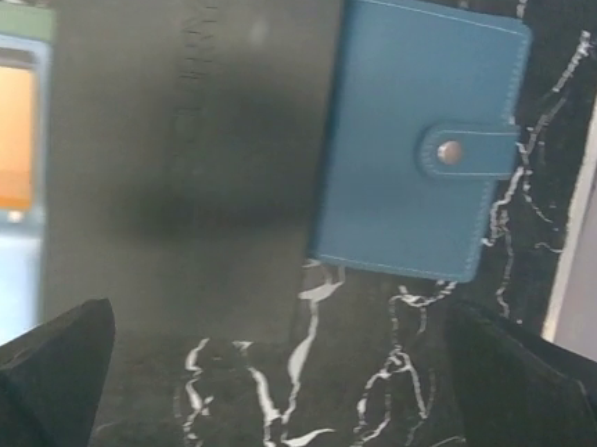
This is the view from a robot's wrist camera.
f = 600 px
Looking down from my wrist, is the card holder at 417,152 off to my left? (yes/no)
no

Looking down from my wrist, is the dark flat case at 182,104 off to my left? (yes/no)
yes

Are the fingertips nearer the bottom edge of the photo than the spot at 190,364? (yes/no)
no

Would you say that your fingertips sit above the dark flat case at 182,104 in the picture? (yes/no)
no

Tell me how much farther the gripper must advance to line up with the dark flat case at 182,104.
9.3 cm

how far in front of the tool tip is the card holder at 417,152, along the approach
9.2 cm

